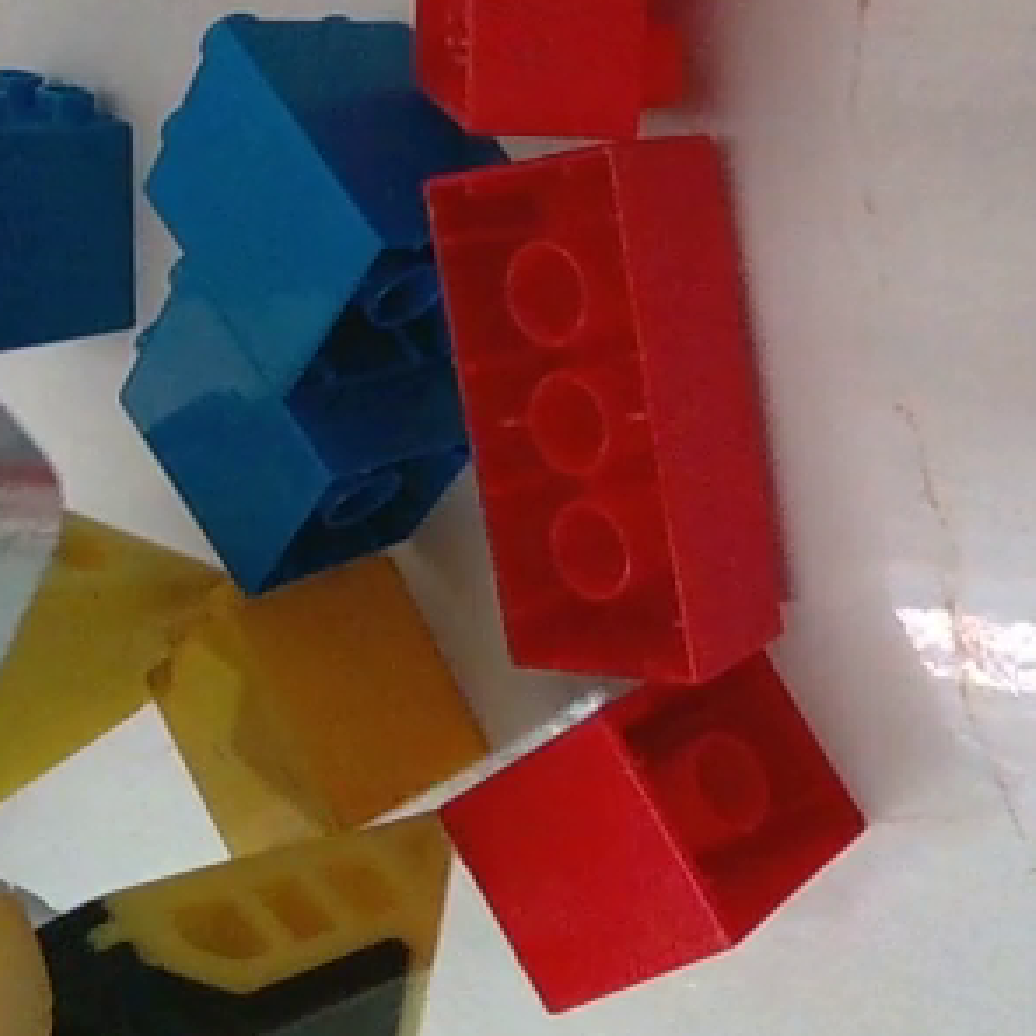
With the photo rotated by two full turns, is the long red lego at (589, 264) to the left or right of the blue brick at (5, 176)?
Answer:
Right
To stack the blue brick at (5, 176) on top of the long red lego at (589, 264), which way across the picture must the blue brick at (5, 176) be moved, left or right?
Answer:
Right
